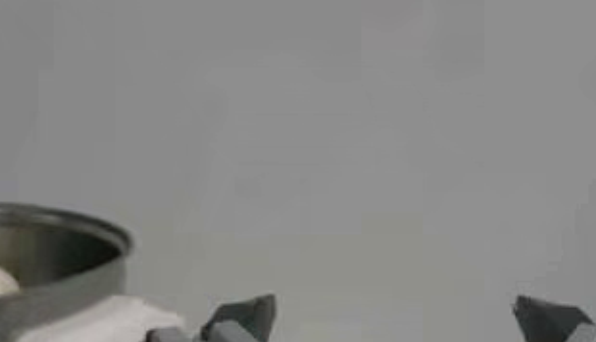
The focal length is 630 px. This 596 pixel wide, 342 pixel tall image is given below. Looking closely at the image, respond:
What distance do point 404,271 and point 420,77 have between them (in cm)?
18.4

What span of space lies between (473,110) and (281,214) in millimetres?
216

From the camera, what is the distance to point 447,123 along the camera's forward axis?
0.578m

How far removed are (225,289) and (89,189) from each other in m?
0.189

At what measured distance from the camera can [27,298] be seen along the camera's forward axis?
0.304 metres

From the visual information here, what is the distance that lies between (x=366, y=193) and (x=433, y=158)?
0.074 meters

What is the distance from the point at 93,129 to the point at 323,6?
11.20 inches

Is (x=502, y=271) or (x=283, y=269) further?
(x=283, y=269)

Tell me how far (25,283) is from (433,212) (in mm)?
347

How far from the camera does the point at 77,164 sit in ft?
2.337

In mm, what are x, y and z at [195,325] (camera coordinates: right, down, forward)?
(-105, 161, 675)

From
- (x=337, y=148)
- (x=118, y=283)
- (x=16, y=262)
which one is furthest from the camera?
(x=337, y=148)

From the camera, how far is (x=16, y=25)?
724 mm

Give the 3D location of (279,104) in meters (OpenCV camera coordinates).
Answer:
(-0.016, -0.066, 0.635)

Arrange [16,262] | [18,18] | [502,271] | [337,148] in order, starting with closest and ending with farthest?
[16,262], [502,271], [337,148], [18,18]

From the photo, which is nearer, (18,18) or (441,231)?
(441,231)

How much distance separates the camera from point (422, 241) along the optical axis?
590 mm

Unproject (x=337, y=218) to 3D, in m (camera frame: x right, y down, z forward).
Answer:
(0.040, 0.046, 0.621)

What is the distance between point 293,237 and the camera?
24.94 inches

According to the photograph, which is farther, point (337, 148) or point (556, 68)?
point (337, 148)

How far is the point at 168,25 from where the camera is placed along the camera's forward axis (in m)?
0.666

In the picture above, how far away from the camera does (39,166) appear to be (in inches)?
28.69

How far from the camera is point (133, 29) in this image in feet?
2.227
